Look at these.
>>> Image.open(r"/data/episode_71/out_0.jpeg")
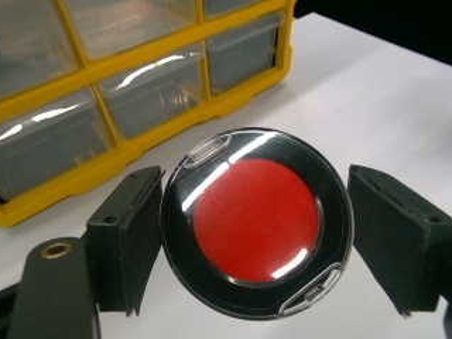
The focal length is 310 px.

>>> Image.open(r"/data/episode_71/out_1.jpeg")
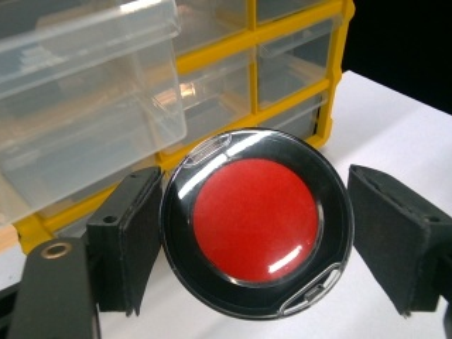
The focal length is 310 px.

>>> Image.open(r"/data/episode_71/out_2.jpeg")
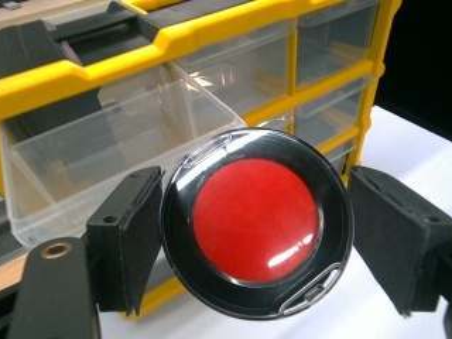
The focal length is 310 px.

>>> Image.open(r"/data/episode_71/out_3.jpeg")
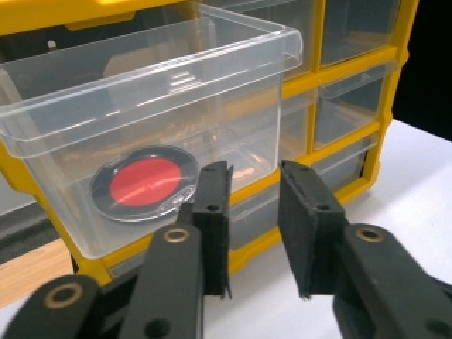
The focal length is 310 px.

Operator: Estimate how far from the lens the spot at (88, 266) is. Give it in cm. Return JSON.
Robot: {"value_cm": 24.4}
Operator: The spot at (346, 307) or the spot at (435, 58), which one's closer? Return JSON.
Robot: {"value": "spot at (346, 307)"}
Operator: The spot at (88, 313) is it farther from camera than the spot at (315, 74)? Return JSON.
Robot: {"value": false}
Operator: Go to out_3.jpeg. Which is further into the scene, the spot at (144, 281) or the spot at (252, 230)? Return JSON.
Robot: {"value": "spot at (252, 230)"}
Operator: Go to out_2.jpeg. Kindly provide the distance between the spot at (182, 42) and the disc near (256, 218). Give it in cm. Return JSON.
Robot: {"value_cm": 17.6}
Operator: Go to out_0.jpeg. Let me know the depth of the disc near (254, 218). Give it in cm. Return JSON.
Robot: {"value_cm": 7.9}
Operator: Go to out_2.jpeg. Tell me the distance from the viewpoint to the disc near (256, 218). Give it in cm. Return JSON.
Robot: {"value_cm": 7.9}
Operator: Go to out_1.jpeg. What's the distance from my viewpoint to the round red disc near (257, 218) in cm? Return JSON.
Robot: {"value_cm": 7.9}
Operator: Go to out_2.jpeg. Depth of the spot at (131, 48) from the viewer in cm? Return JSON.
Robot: {"value_cm": 22.0}
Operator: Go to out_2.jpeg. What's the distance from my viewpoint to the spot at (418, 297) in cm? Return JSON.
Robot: {"value_cm": 7.2}
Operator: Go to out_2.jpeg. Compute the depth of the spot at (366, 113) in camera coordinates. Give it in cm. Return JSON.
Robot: {"value_cm": 41.3}
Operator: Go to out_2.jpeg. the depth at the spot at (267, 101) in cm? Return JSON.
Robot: {"value_cm": 31.3}
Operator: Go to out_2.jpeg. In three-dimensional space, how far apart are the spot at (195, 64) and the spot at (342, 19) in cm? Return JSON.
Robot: {"value_cm": 18.4}
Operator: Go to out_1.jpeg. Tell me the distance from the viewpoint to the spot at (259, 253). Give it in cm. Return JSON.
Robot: {"value_cm": 7.7}
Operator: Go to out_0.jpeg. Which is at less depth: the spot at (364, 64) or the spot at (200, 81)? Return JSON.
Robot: {"value": "spot at (200, 81)"}
